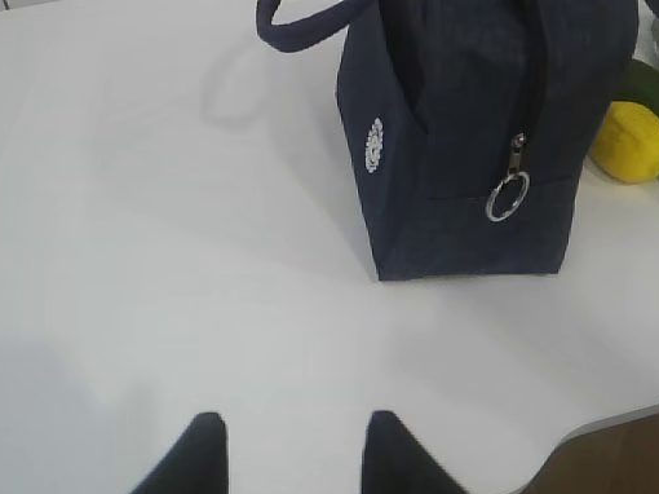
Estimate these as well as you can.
With respect to the gripper tips, the lateral displacement of the lemon at (631, 141) is 9.5 inches right.
Relative to the jaws, the side-to-side position of the bag at (476, 129) is 3.7 inches right.
The forward offset of the bag at (476, 129) from the gripper's fingertips along the approach axis is 8.9 inches.
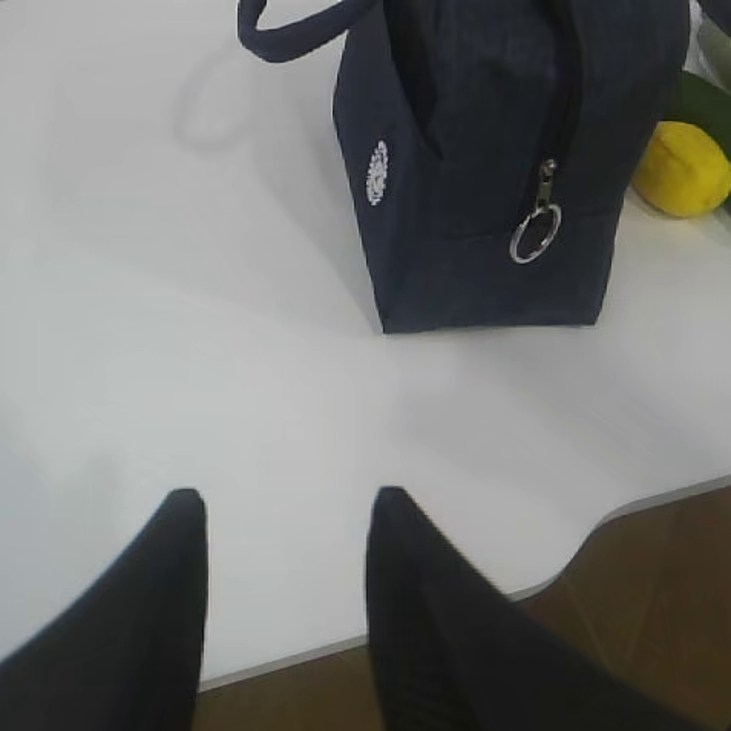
With respect to the gripper tips, the lateral displacement of the lunch bag at (485, 154) is 3.4 inches right.
The forward offset of the lunch bag at (485, 154) from the gripper's fingertips along the approach axis is 8.9 inches.
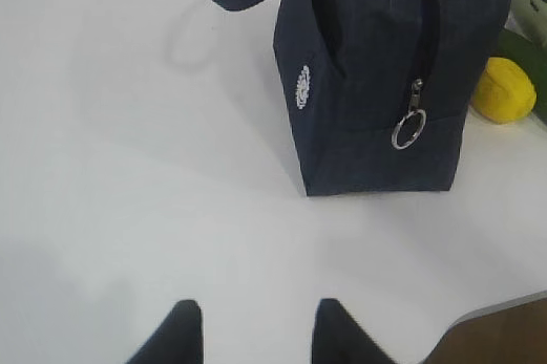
With respect to the gripper tips, the lateral displacement of the bag at (383, 70) is 3.2 inches right.
The forward offset of the bag at (383, 70) from the gripper's fingertips along the approach axis is 9.0 inches.
